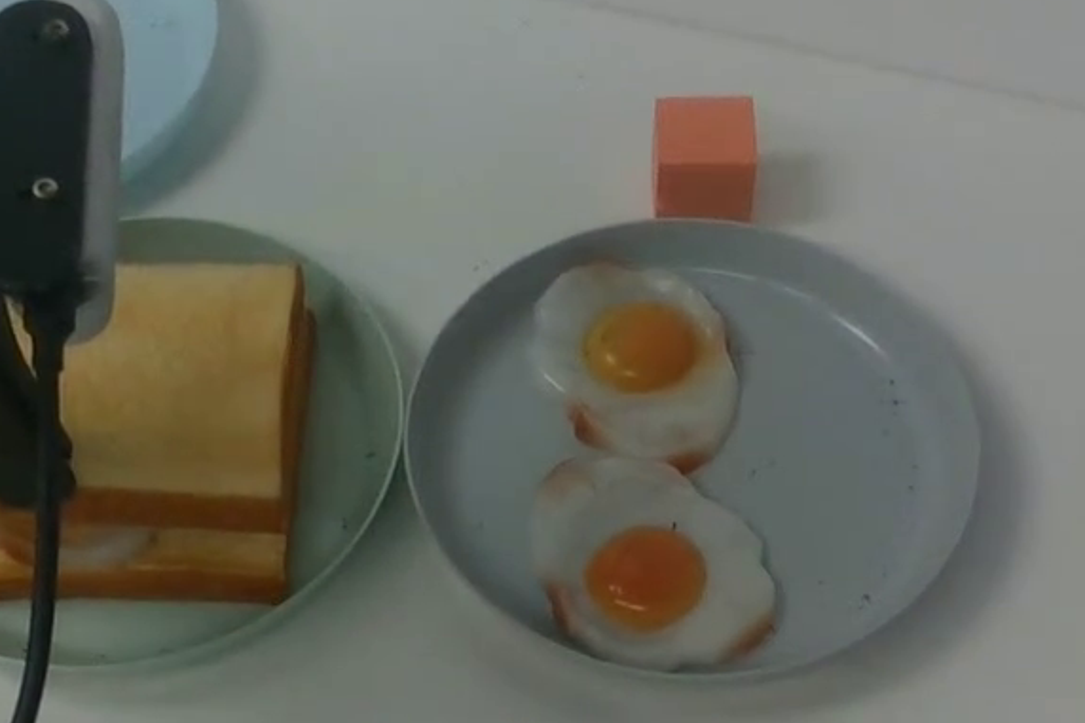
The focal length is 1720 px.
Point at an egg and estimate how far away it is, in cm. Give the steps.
Pixel: (643, 555)
Endpoints: (533, 563), (763, 563)
Apparent size = 763 - 533 = 230 px
Real size ~ 7.4 cm
Depth = focal length * real size / apparent size = 1720 * 7.4 / 230 = 55.3 cm
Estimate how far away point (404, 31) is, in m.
0.705
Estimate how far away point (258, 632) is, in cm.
54.3
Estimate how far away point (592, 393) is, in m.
0.589
